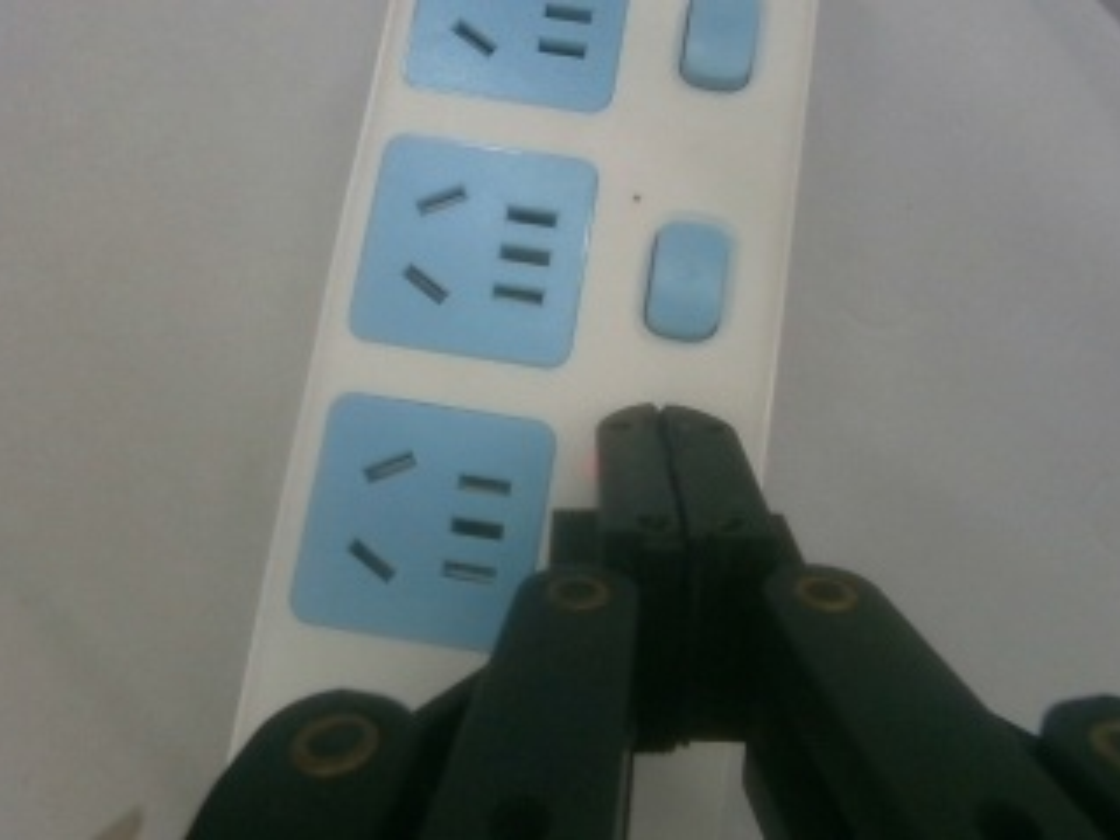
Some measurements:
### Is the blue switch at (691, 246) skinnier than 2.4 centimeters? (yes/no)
Yes

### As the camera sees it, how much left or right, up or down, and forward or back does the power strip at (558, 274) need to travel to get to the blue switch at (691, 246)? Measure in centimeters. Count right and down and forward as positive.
[+2.0, -0.4, -0.1]

